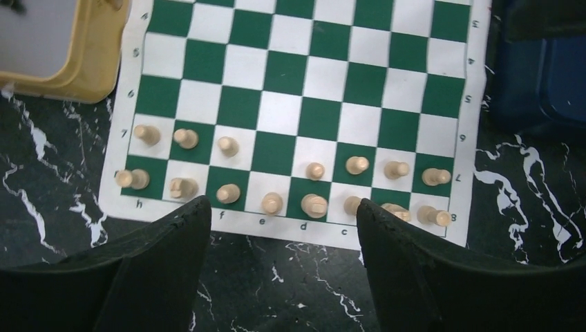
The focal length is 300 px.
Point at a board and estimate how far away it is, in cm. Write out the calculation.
Position in the image: (328, 79)
Edges: (112, 124), (477, 124)
Size in pixels = 477 - 112 = 365 px
Actual size ≈ 33.5 cm
Distance = focal length * actual size / size in pixels = 300 * 33.5 / 365 = 27.5 cm
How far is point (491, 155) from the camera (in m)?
0.278
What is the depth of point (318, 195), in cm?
26.8
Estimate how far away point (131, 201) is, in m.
0.264
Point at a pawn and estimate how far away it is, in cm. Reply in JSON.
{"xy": [133, 179], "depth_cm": 23.6}
